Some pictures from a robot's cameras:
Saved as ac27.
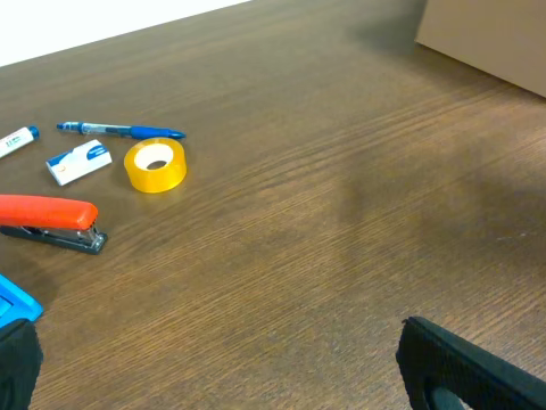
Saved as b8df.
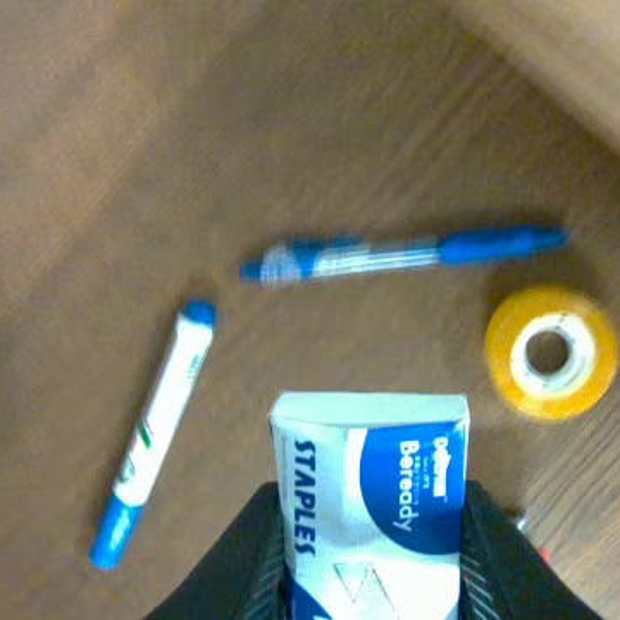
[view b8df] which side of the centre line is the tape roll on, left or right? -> right
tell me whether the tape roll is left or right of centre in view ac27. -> left
